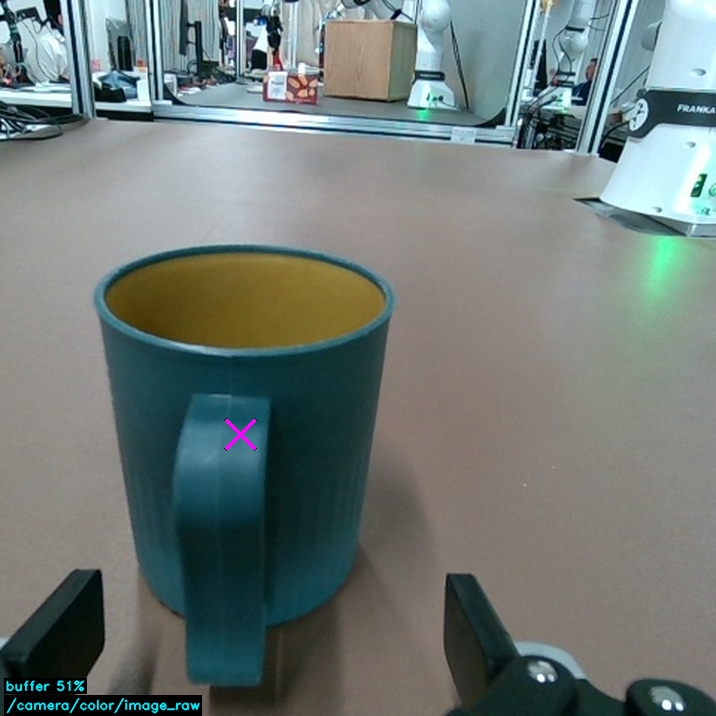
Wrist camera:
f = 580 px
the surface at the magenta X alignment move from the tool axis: 0 centimetres to the left, 5 centimetres up.
